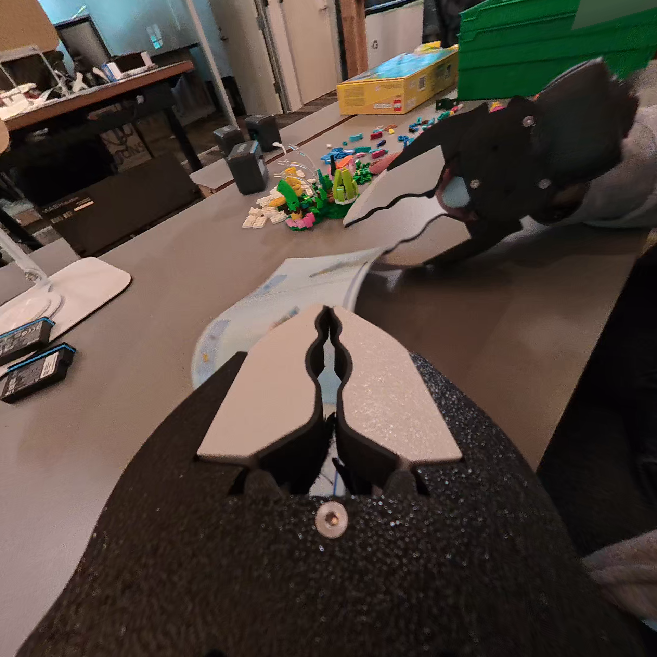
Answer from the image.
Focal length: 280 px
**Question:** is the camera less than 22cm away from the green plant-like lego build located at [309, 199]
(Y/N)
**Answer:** N

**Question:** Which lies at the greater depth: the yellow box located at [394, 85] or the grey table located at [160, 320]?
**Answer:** The yellow box

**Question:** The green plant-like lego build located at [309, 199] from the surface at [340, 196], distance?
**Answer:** About 4.5cm

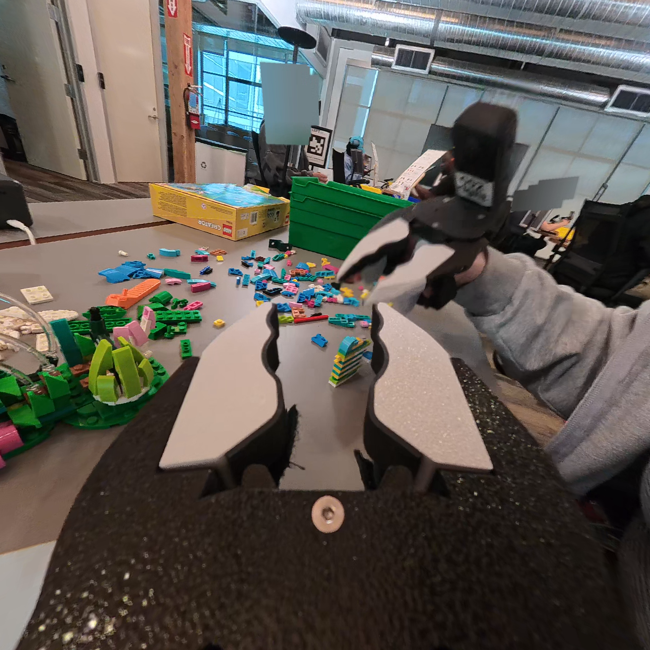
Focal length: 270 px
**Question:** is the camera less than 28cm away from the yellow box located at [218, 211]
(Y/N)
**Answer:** N

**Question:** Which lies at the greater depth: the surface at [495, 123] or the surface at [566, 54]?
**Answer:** The surface at [566, 54]

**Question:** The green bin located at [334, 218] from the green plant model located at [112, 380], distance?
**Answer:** About 46.6cm

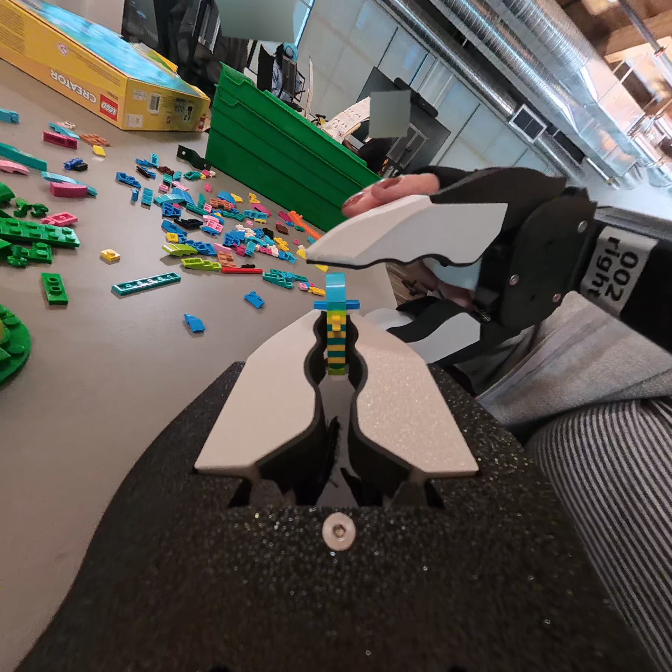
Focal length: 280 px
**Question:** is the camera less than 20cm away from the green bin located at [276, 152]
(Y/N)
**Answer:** N

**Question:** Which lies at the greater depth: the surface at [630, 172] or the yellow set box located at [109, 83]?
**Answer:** The surface at [630, 172]

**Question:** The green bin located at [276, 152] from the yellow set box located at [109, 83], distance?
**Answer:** About 21.1cm

